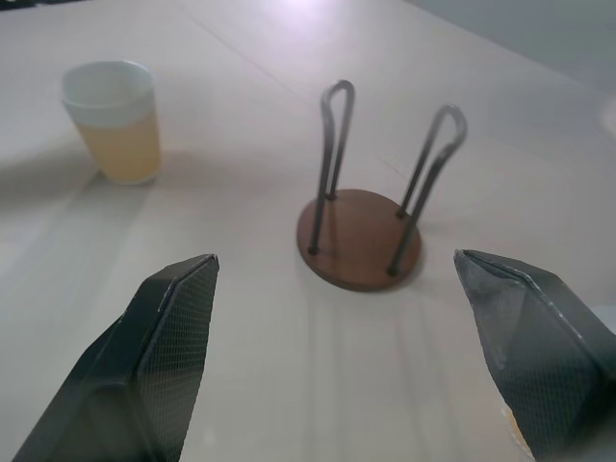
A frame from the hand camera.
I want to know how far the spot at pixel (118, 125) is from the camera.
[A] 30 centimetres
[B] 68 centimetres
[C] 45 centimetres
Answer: [A] 30 centimetres
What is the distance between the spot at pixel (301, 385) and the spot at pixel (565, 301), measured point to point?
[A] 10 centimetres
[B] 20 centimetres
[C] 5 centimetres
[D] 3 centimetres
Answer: [B] 20 centimetres
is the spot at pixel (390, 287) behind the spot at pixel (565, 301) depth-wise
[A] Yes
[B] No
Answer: [A] Yes
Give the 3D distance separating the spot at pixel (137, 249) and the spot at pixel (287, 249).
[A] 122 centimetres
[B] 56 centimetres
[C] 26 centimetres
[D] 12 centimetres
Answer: [D] 12 centimetres
